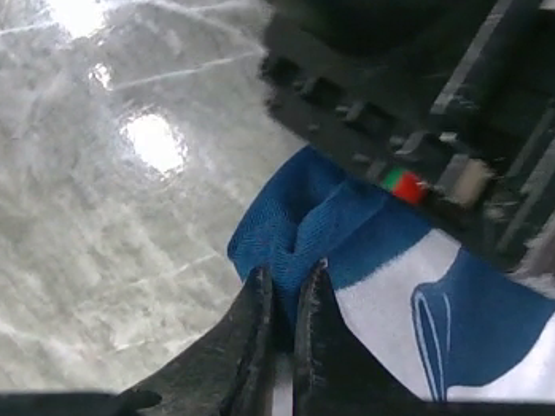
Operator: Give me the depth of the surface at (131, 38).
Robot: That's 24.0 centimeters.
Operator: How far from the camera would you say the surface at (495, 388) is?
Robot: About 21.9 centimeters.
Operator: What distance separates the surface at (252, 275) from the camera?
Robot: Roughly 13.9 centimeters from the viewpoint.
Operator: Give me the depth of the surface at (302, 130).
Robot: The surface at (302, 130) sits about 15.2 centimeters away.
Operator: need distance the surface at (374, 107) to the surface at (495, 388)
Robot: ~13.5 centimeters
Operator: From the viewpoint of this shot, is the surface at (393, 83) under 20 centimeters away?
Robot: Yes
